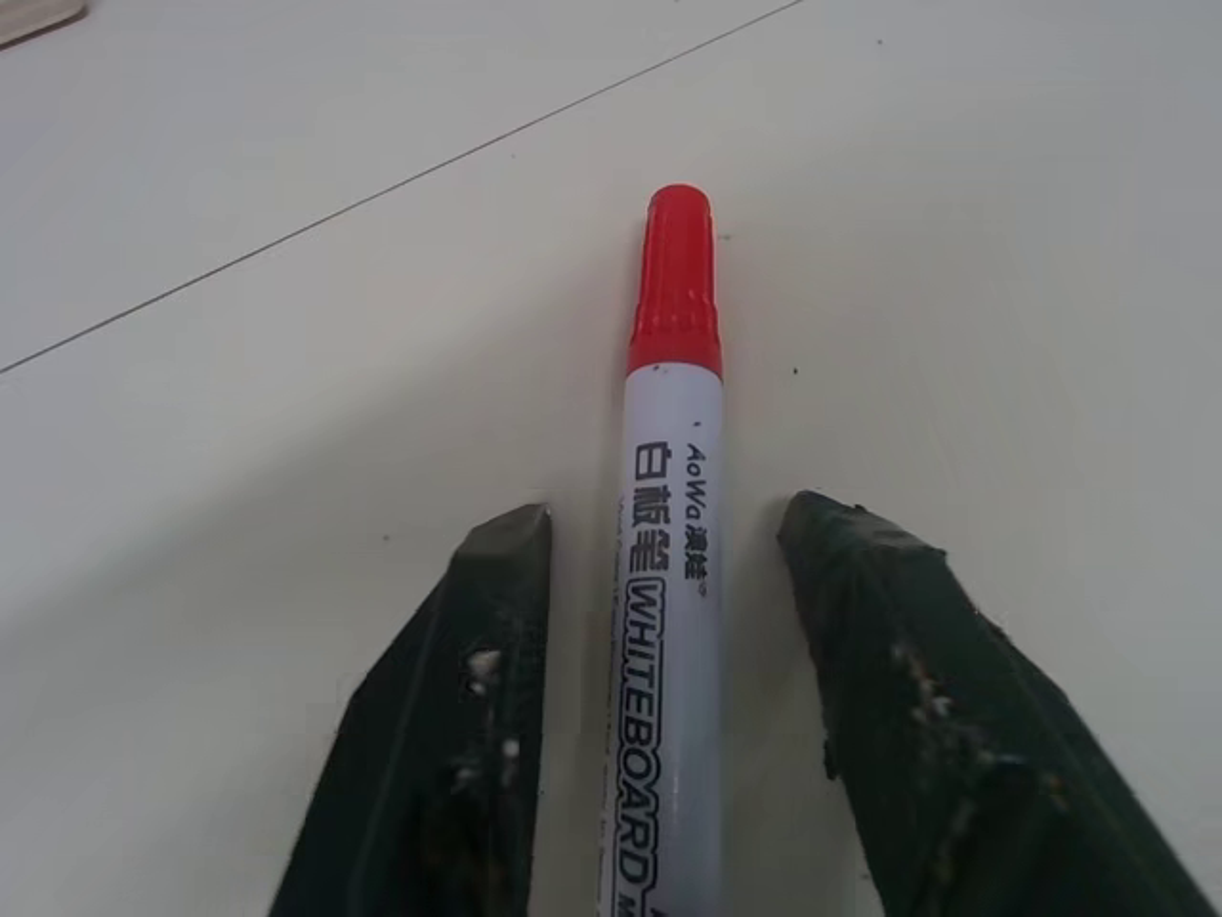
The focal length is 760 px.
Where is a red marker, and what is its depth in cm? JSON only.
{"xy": [663, 736], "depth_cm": 8.3}
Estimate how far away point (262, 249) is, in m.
0.14
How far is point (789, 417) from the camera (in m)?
0.12
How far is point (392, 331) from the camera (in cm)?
12.9
